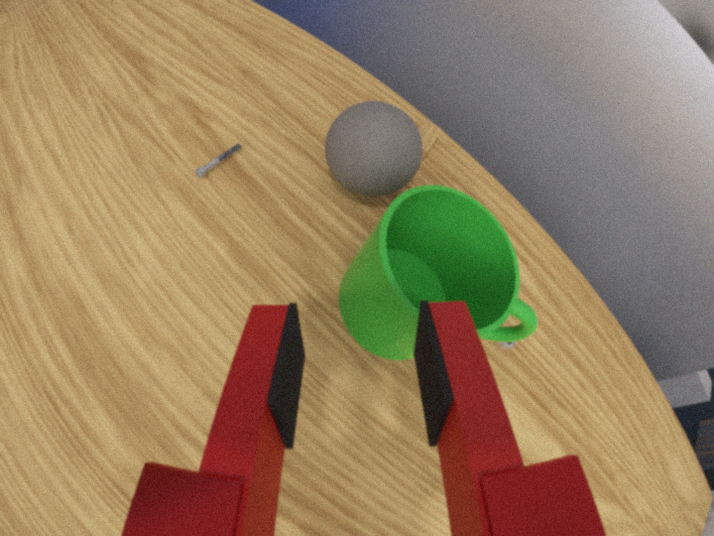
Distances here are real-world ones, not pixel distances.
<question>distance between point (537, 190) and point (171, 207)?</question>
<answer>roughly 658 mm</answer>
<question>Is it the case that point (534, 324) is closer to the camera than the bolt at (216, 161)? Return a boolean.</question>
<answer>true</answer>
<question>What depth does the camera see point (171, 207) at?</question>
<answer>roughly 194 mm</answer>
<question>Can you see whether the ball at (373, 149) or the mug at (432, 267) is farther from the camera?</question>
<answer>the mug</answer>
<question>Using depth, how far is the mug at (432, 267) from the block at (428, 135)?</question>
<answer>roughly 121 mm</answer>
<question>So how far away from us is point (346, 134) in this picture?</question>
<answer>roughly 187 mm</answer>
